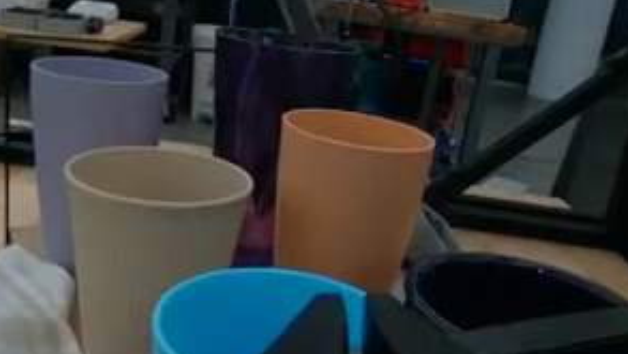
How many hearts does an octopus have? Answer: An octopus has three hearts.
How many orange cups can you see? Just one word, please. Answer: One
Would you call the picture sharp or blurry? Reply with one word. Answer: Blurry
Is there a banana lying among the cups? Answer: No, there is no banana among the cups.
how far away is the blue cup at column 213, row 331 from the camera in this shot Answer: 25.7 cm.
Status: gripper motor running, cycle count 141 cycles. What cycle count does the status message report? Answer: The status message reports a count of 141 cycles.
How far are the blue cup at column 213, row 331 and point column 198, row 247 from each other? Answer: 4.6 cm.
